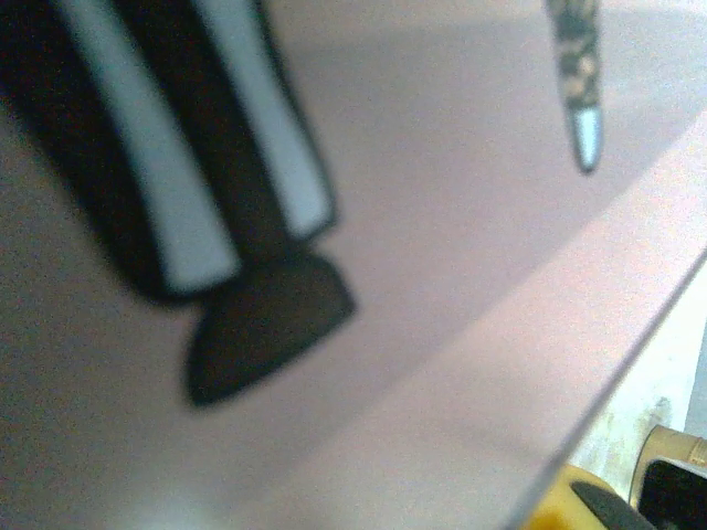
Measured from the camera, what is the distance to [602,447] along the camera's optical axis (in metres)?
0.30

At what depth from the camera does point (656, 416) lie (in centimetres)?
38.3

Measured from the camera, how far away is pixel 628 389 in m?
0.32

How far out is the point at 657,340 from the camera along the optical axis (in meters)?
0.35

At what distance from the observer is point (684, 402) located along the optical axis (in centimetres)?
44.9

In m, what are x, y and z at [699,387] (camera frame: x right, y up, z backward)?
(0.421, -0.141, -0.512)

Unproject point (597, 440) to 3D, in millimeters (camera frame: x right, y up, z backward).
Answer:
(167, -114, -287)

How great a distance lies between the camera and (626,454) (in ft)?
1.11

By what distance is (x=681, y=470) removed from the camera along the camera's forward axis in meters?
0.12

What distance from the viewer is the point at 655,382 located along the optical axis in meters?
0.36

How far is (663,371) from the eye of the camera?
37.7 cm

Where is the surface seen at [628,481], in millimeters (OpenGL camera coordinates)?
(231, -175, -352)
